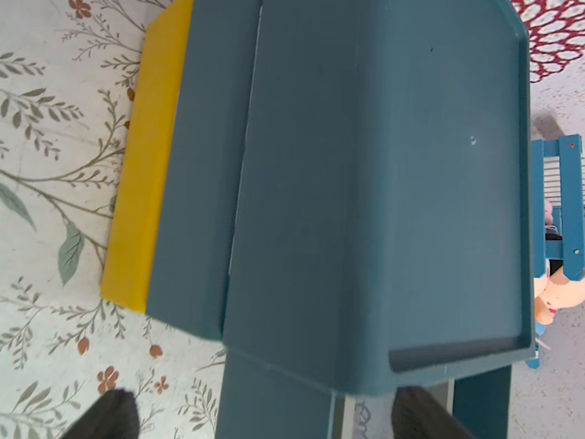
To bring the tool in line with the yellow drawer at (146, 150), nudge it left.
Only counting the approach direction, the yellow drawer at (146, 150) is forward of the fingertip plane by 0.173 metres.
